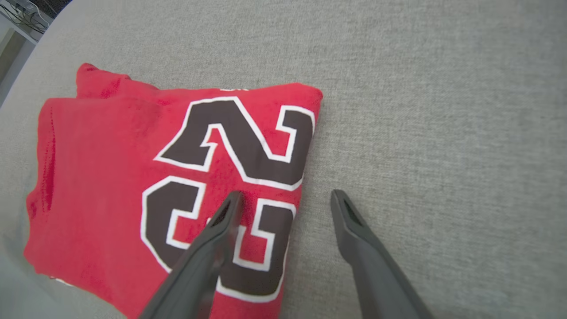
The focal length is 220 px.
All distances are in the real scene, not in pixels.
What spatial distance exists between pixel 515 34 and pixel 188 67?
0.205m

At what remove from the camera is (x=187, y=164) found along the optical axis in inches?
4.00

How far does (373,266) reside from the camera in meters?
0.066

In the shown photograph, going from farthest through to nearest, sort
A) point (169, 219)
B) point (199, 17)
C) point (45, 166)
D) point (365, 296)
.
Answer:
point (199, 17) → point (45, 166) → point (169, 219) → point (365, 296)

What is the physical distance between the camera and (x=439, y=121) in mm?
98

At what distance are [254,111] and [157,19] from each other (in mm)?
203

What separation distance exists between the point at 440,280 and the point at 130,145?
157 mm

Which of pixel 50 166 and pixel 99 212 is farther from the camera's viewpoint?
pixel 50 166

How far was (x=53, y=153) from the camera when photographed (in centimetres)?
15.1

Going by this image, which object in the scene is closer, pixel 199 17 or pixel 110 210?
pixel 110 210

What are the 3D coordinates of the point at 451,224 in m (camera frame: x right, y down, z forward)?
(0.067, 0.027, 0.086)

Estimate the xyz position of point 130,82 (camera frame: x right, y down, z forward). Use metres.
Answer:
(-0.106, -0.052, 0.148)

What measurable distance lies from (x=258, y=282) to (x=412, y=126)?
3.78 inches

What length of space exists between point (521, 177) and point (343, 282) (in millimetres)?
83

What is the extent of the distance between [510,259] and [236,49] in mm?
189

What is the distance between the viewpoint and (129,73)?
0.680ft

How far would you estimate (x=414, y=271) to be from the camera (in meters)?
0.087

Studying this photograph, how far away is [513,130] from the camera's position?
0.087m

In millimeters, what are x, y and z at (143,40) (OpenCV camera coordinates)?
(-141, -119, 215)

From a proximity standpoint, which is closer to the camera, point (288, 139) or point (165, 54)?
point (288, 139)

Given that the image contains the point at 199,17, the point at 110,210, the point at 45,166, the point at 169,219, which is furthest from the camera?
the point at 199,17

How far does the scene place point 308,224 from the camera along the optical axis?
10.6cm

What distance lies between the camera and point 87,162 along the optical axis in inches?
5.06
